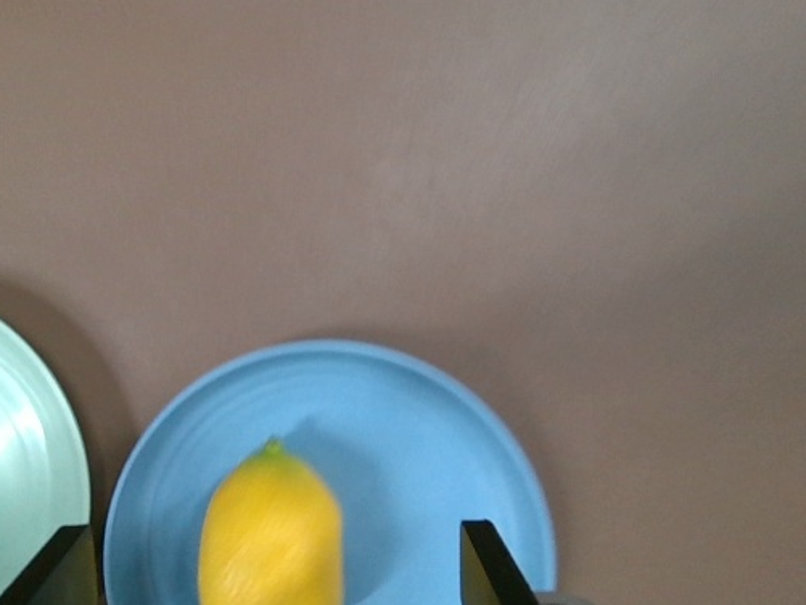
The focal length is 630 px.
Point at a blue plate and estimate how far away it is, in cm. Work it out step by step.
Pixel: (415, 454)
Edges: (110, 514), (547, 514)
Size in pixels = 547 − 110 = 437 px
Physical size ≈ 19.2 cm
Distance from the camera = focal length × physical size / size in pixels = 630 × 19.2 / 437 = 27.7 cm
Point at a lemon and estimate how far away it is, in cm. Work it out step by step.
Pixel: (272, 581)
Edges: (200, 556), (341, 556)
Size in pixels = 341 − 200 = 141 px
Physical size ≈ 5.8 cm
Distance from the camera = focal length × physical size / size in pixels = 630 × 5.8 / 141 = 25.9 cm
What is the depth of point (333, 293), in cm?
29.6
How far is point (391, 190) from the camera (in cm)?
29.4
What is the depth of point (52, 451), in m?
0.284
